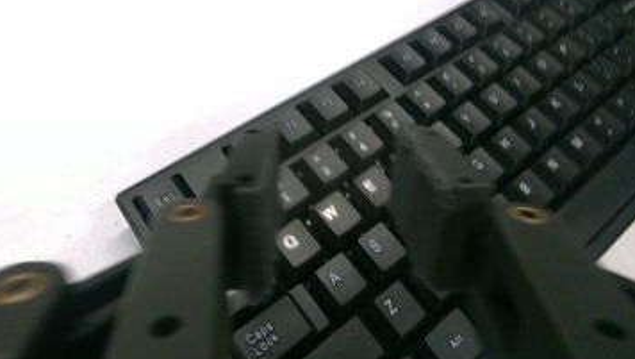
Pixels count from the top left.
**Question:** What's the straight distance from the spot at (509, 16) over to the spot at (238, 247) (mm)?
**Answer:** 198 millimetres

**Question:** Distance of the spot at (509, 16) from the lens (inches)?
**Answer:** 8.2 inches

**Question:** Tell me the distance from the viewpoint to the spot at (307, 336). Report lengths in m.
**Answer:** 0.120 metres

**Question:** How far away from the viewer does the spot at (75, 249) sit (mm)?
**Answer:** 145 millimetres

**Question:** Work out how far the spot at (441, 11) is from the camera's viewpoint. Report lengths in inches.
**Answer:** 9.3 inches

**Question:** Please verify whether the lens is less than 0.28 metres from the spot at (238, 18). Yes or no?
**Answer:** yes

